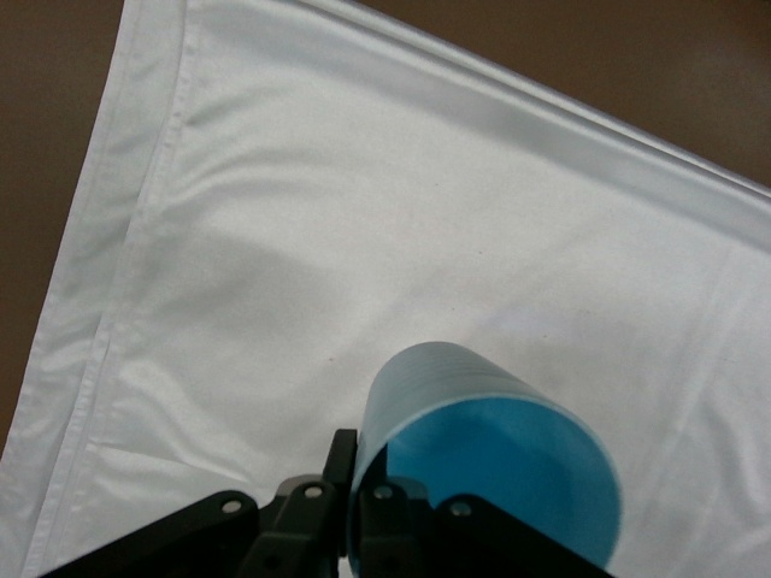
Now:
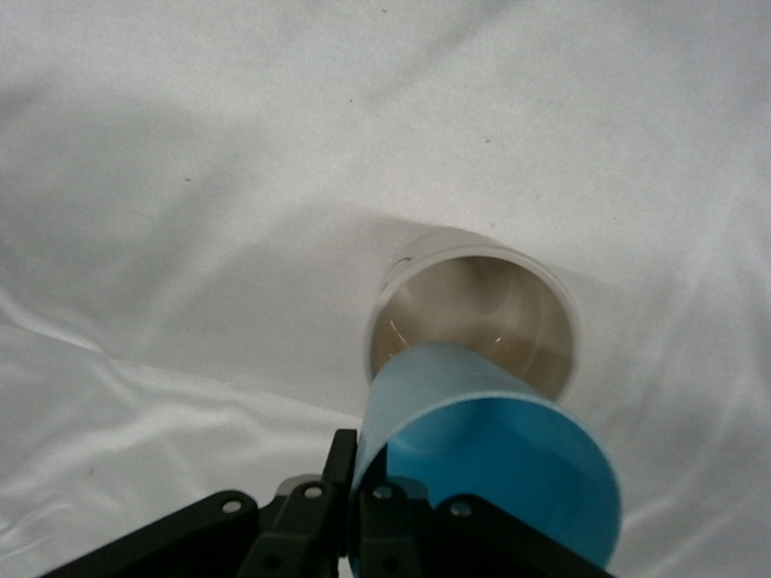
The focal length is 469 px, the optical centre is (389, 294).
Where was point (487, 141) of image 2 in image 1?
[543, 336]
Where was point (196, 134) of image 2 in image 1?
[339, 328]
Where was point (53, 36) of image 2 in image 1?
[243, 262]
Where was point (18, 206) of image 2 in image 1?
[196, 375]
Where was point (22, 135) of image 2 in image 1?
[208, 326]
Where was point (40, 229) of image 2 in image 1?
[210, 392]
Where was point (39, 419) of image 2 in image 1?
hidden
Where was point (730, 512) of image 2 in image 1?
out of view
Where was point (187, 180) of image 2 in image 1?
[328, 359]
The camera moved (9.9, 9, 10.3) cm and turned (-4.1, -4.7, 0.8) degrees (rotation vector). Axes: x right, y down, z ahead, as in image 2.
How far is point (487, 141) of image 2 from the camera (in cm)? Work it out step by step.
In image 1: (543, 336)
Lens distortion: small
Corrected for the turn = (543, 336) rotated by (4.1, 4.7, -0.8) degrees = (587, 301)
Shift in y = 301 − 141 = 160 px
Pixels from centre = 301 − 294 = 7 px
Depth = (focal length × move down − pixels from centre × move ahead) / shift = (469 × 9 − 7 × 10.3) / 160 = (4221 − 72.1) / 160 = 4148.9 / 160 = 25.9 cm
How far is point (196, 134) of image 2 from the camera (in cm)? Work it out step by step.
In image 1: (339, 328)
Lens distortion: small
Corrected for the turn = (339, 328) rotated by (4.1, 4.7, -0.8) degrees = (378, 295)
Shift in x = 378 − 196 = 182 px
Pixels from centre = 378 − 389 = -11 px
Depth = (focal length × move right − pixels from centre × move ahead) / shift = (469 × 9.9 − (-11) × 10.3) / 182 = (4643.1 − (-113.3)) / 182 = 4756.4 / 182 = 26.1 cm
